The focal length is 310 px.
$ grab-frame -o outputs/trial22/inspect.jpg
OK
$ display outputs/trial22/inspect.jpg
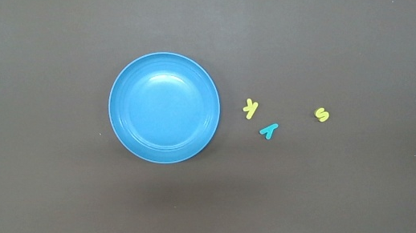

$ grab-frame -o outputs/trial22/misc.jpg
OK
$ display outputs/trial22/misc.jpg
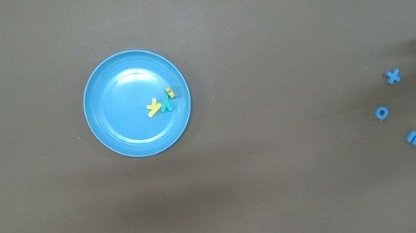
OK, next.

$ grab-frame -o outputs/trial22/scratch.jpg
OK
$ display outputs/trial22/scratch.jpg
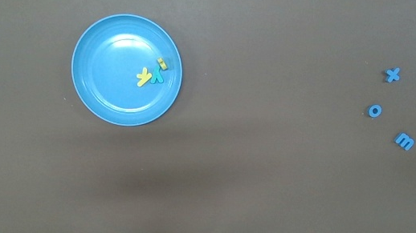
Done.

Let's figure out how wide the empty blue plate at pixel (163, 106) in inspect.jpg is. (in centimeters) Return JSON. {"result_cm": 20.0}
